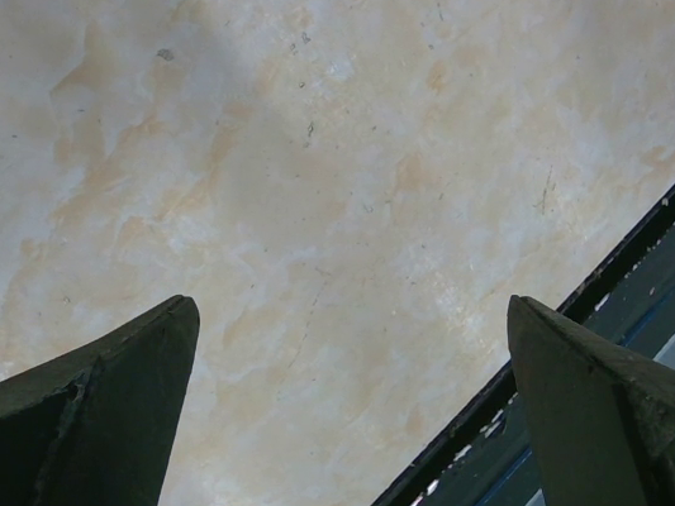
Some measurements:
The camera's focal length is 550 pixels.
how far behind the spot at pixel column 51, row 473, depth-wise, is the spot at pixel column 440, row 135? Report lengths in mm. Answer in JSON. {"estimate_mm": 202}
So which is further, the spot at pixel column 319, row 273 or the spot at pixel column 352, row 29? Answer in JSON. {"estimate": "spot at pixel column 319, row 273"}
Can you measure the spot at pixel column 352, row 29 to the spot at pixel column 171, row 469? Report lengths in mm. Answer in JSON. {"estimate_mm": 226}
